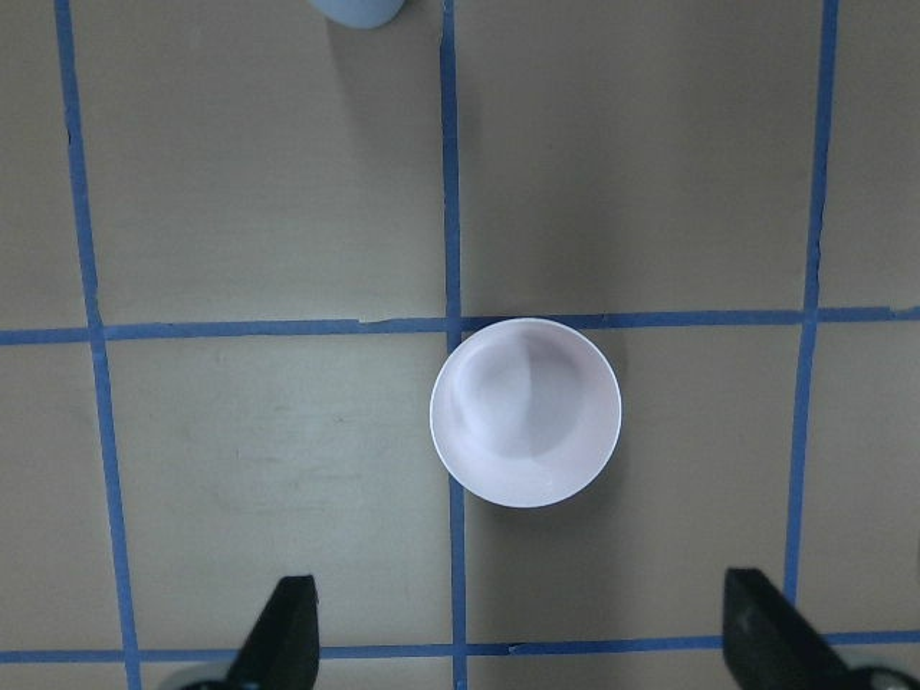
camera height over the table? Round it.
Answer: 45 centimetres
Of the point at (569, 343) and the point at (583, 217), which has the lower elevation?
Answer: the point at (583, 217)
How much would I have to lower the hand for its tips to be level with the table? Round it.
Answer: 30 centimetres
